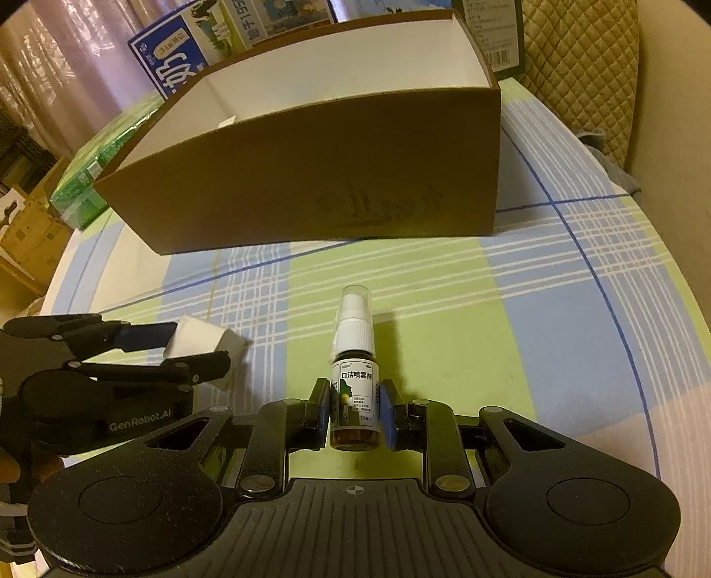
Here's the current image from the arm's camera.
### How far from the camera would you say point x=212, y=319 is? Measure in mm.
258 mm

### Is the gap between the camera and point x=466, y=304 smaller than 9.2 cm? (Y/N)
N

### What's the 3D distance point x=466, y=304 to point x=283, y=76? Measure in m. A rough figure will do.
0.37 m

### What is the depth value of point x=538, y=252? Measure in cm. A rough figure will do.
21 cm

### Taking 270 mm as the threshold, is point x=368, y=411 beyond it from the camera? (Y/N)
N

